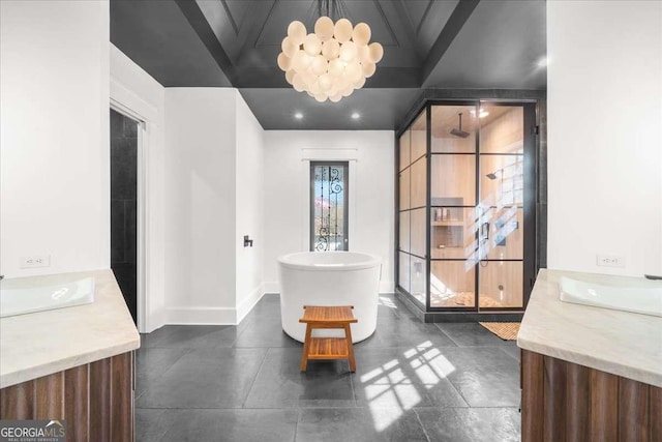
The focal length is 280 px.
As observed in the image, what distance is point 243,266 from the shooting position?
11.0ft

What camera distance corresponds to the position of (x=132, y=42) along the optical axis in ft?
7.58

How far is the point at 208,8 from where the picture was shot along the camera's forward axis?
2264 millimetres

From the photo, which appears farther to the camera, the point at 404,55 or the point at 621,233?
the point at 404,55

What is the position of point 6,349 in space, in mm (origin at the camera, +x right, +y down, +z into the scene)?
(-903, 357, 779)

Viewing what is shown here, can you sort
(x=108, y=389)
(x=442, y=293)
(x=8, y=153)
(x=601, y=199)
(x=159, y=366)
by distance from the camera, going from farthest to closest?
(x=442, y=293), (x=159, y=366), (x=601, y=199), (x=8, y=153), (x=108, y=389)

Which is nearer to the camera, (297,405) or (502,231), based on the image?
(297,405)

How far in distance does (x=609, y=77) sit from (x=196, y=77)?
10.4 ft

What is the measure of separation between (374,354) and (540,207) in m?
2.57

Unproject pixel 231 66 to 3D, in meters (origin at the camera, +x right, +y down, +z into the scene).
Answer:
(-1.04, -1.61, 2.92)

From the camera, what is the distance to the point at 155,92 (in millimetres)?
2916

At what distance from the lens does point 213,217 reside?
3072 millimetres

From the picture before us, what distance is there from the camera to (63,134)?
4.13 feet

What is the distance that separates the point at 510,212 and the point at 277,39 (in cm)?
324

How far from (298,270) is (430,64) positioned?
7.91 ft

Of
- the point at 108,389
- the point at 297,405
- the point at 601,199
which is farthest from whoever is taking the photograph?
the point at 297,405

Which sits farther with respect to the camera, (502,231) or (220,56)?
(502,231)

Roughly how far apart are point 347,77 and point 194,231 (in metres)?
2.23

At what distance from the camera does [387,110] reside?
12.1ft

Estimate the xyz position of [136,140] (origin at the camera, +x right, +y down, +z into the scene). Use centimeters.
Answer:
(-198, -82, 284)

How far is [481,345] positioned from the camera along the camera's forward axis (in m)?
2.57

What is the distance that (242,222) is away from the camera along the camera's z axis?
3.37 metres

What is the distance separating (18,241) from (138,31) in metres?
1.89
